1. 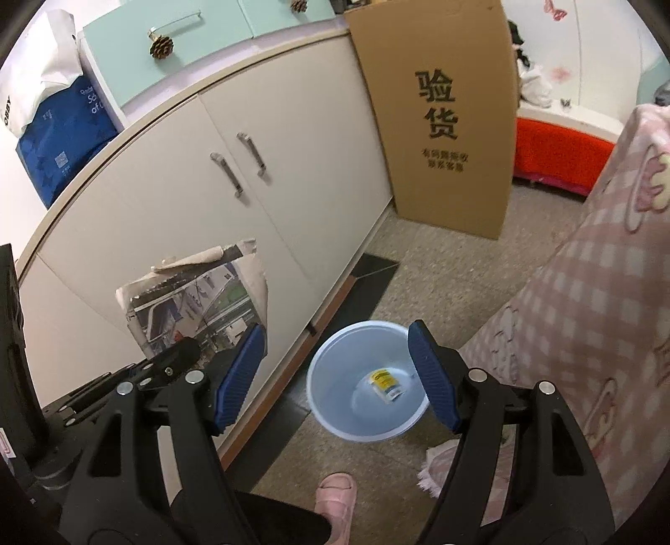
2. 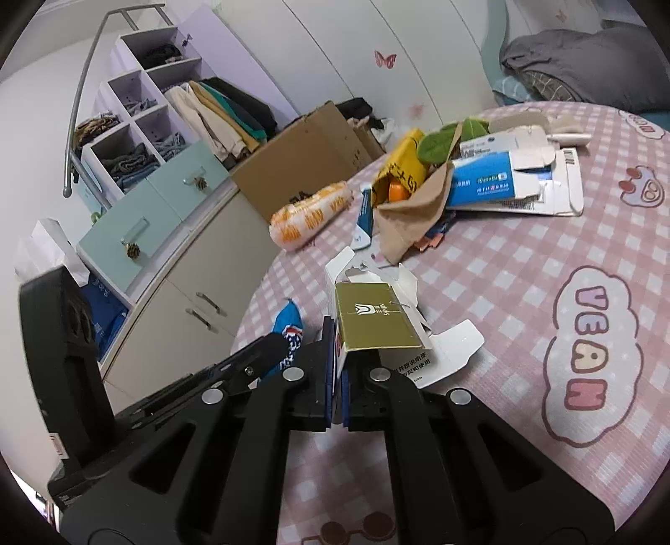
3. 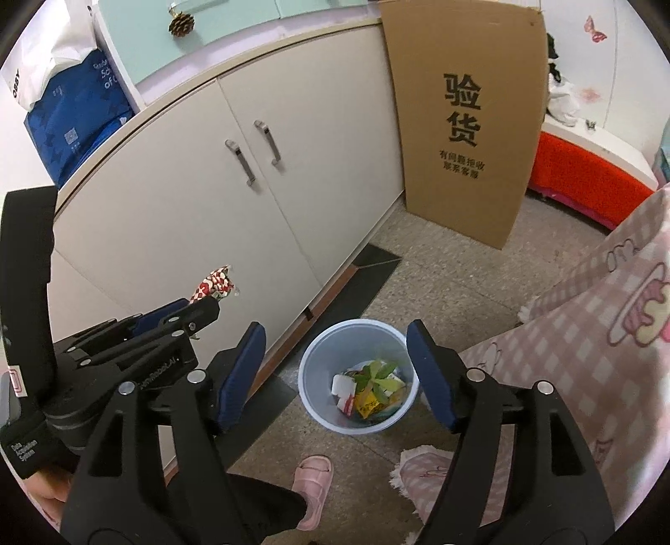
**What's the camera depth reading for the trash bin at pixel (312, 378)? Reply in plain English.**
It's about 54.0 cm away.

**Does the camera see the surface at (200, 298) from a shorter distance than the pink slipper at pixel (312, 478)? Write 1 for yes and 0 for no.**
1

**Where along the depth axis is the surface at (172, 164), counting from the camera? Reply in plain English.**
About 33.2 cm.

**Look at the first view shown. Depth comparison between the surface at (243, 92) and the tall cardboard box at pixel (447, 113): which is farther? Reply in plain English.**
That would be the tall cardboard box at pixel (447, 113).

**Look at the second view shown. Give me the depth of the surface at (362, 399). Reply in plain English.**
I'd say 7.2 cm.

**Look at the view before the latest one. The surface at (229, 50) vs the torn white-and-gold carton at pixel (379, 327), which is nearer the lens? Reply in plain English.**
The torn white-and-gold carton at pixel (379, 327) is nearer.

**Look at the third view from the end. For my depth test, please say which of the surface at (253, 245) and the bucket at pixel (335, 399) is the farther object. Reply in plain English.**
It would be the bucket at pixel (335, 399).

